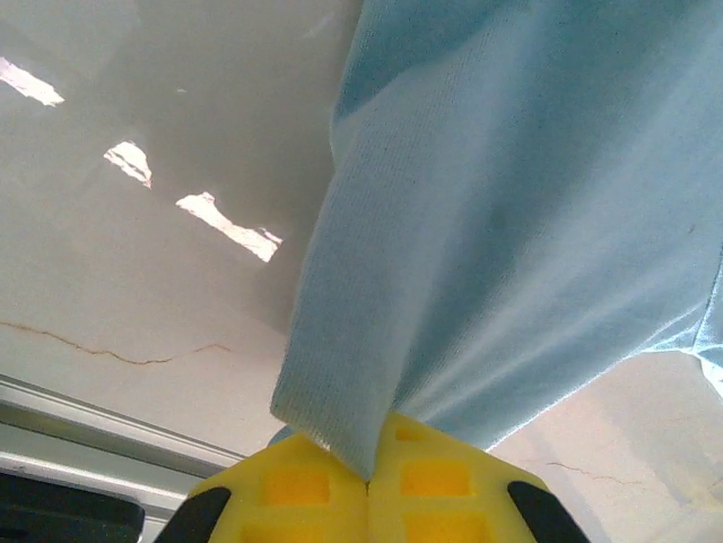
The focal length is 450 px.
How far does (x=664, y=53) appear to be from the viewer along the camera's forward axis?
110 millimetres

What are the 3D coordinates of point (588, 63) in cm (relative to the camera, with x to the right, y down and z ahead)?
(5.6, -5.1, 10.9)

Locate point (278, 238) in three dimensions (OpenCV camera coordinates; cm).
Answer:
(-2.2, -0.9, 11.6)

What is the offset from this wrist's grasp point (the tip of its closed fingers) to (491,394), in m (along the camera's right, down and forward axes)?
(0.046, 0.010, 0.068)

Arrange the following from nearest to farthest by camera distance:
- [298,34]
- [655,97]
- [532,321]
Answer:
[298,34], [655,97], [532,321]

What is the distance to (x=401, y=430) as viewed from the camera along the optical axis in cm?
8.2

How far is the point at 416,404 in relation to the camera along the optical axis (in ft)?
0.46

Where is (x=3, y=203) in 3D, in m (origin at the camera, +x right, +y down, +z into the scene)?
(-0.078, -0.015, 0.096)

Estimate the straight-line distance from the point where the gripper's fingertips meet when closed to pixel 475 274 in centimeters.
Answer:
5.8

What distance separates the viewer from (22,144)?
0.295ft

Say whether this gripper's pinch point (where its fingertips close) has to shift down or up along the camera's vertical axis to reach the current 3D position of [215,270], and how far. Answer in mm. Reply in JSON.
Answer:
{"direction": "up", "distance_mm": 35}

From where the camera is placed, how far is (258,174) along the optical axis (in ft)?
0.34

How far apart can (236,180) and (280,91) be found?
0.02 metres

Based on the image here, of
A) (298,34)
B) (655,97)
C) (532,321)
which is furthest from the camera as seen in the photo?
(532,321)

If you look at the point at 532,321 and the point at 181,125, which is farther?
the point at 532,321

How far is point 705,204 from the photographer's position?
0.14 meters

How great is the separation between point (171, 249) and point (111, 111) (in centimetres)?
3.5

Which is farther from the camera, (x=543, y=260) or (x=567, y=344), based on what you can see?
(x=567, y=344)

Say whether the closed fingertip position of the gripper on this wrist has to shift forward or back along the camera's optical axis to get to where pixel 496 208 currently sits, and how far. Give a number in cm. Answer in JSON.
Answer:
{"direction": "forward", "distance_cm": 3.0}

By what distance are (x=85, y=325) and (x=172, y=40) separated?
0.254 feet

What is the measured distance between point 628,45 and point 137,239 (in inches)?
5.09

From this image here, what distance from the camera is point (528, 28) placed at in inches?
3.90

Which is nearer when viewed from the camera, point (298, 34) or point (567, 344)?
point (298, 34)

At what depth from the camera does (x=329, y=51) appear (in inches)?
3.67

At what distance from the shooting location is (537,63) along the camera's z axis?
0.347 feet

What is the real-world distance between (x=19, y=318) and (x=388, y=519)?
0.11 meters
